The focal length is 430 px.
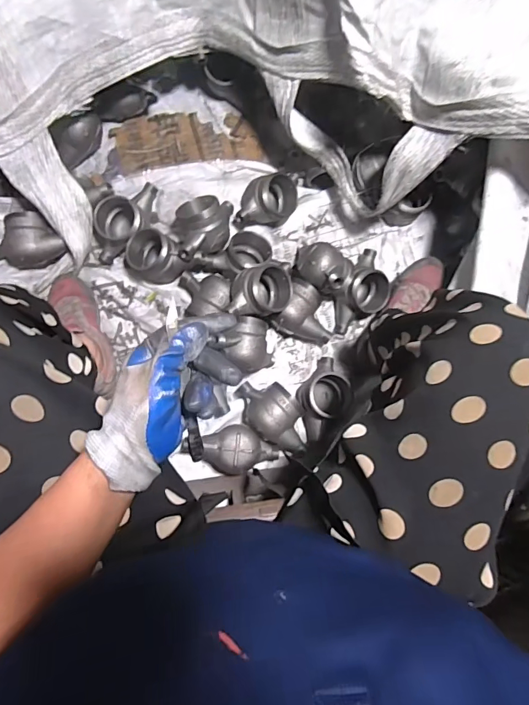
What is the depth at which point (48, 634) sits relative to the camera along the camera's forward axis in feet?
0.68

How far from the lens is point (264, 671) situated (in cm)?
19.1

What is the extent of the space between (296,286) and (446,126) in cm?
33.0

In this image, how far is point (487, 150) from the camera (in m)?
0.68

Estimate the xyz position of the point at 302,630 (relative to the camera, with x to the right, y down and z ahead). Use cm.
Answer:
(1.9, 14.0, 21.6)

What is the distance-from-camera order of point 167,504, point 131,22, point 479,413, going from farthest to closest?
point 131,22, point 167,504, point 479,413

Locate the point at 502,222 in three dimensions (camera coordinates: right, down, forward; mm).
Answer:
(361, -196, 651)

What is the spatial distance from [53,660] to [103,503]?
5.29 inches

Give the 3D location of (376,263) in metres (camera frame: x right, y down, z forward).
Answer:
(0.225, -0.179, 0.865)

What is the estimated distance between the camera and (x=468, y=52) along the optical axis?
0.58m

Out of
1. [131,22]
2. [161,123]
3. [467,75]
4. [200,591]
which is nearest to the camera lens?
[200,591]

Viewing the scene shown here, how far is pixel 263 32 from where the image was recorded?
672mm

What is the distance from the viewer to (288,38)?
2.150 ft

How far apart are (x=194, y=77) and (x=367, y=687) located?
1000mm

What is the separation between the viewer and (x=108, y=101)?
2.596ft

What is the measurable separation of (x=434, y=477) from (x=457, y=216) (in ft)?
2.02

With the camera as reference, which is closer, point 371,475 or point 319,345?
point 371,475

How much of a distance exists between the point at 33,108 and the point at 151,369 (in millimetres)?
586

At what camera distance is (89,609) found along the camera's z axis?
8.73 inches

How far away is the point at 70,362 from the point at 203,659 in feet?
1.22

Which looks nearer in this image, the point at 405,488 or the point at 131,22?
the point at 405,488

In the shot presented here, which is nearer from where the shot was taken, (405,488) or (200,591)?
(200,591)

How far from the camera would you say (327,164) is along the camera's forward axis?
788 mm
